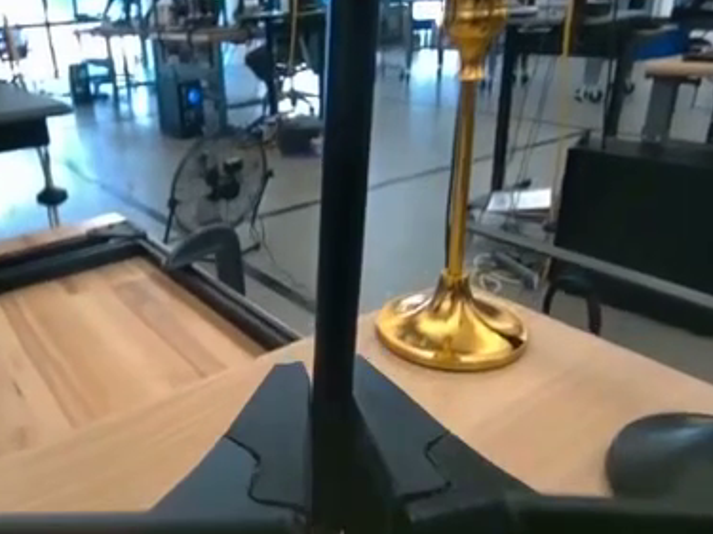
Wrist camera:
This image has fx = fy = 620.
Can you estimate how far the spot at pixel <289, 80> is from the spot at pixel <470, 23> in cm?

483.1 centimetres.

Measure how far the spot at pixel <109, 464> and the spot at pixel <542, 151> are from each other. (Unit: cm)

398.9 centimetres.

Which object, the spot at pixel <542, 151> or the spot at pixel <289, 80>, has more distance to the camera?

The spot at pixel <289, 80>.

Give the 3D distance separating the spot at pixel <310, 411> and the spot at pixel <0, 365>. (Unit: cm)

53.2 centimetres.

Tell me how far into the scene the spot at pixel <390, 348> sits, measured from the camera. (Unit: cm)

28.2 centimetres.

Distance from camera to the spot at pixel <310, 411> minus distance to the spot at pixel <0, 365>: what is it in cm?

-42.5 centimetres.

